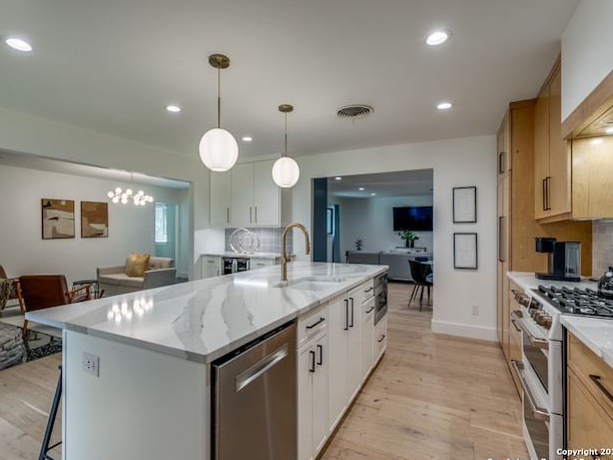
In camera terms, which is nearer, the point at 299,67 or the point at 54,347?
the point at 299,67

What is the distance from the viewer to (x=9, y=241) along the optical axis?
5462mm

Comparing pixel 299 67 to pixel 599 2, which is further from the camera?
pixel 299 67

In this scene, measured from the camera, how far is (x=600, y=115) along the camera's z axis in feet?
5.00

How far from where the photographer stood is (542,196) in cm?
248

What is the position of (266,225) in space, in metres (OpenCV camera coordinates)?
(-0.61, -0.06, 4.80)

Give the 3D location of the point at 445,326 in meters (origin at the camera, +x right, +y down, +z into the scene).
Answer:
(1.74, 1.21, 3.97)

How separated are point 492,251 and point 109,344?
388cm

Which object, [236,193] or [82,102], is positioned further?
[236,193]

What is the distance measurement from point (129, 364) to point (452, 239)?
3.75 m

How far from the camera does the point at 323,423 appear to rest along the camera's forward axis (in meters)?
1.81

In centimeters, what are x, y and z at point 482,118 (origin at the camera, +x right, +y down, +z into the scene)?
(179, -114, 321)

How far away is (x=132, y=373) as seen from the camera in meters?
1.16

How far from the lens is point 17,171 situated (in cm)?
555

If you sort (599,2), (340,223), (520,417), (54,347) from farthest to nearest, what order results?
1. (340,223)
2. (54,347)
3. (520,417)
4. (599,2)

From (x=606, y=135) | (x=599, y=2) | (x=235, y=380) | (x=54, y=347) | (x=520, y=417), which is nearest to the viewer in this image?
(x=235, y=380)

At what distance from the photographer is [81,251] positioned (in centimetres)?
645

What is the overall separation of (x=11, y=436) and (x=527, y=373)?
10.5 feet

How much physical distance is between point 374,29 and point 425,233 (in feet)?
26.6

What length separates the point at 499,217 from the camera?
3444 mm

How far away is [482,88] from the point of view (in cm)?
253

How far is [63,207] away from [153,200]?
1.87 meters

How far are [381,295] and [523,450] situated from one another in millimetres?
1467
